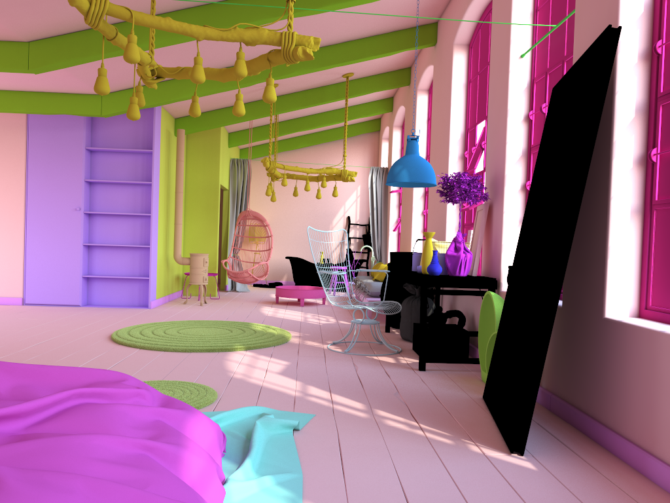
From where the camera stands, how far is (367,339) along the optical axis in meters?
6.52

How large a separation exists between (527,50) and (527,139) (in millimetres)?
767

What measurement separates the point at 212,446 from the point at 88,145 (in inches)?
285

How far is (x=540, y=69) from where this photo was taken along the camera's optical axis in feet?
15.9

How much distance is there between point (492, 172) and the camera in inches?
210

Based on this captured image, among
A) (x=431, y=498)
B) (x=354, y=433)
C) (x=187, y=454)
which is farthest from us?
(x=354, y=433)

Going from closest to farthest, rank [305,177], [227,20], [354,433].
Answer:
[354,433] → [227,20] → [305,177]

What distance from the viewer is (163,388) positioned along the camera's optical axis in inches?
157

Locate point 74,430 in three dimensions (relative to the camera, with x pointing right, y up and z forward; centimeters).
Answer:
(-94, -62, 208)

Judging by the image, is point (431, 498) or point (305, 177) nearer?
point (431, 498)

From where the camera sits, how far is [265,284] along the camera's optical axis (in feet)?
45.1

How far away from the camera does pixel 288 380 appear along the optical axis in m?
4.47

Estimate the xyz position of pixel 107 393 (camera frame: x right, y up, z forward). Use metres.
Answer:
(-0.94, -0.56, 2.41)

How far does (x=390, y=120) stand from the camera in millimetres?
12301

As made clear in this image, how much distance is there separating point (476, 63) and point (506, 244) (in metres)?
2.78

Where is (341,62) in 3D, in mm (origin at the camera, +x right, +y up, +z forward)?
(84, 2646, 7855)

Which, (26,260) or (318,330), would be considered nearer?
(318,330)

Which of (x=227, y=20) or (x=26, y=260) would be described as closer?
(x=227, y=20)

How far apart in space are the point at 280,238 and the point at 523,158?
377 inches

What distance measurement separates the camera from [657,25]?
318 cm

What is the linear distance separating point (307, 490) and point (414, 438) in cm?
91

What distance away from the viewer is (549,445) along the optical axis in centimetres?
317

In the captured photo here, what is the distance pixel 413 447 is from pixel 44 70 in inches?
203
